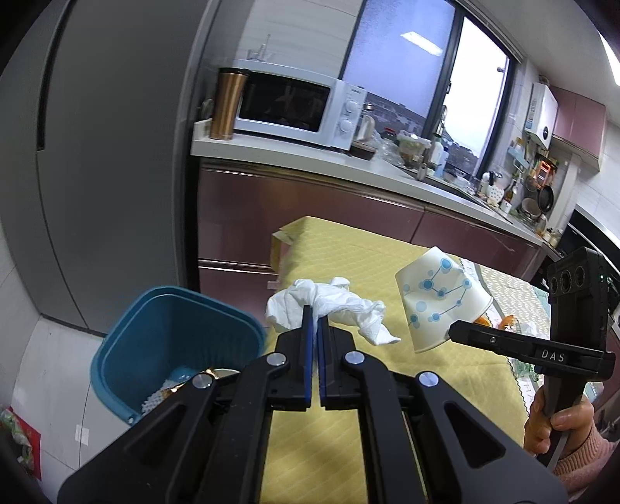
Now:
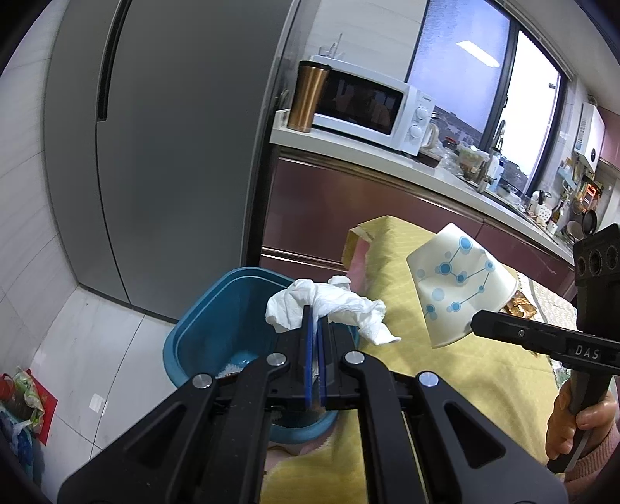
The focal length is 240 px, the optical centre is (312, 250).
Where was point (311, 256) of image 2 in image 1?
[250, 263]
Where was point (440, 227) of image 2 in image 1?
[377, 220]
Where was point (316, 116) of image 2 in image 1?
[239, 122]
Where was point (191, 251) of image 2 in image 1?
[131, 271]
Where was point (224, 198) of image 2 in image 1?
[152, 216]
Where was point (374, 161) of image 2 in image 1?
[301, 161]
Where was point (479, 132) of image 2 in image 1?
[424, 119]
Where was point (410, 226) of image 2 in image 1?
[330, 226]
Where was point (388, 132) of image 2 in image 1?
[316, 129]
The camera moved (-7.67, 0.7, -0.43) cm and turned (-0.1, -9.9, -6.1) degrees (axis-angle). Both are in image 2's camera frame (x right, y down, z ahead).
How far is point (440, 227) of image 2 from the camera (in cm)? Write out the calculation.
Match in image 1: (377, 220)
Lens distortion: too large to triangulate
Estimated depth ≈ 71.2 cm
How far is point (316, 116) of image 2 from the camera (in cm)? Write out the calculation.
Match in image 1: (239, 122)
Lens distortion: too large to triangulate
Estimated depth ≈ 70.9 cm
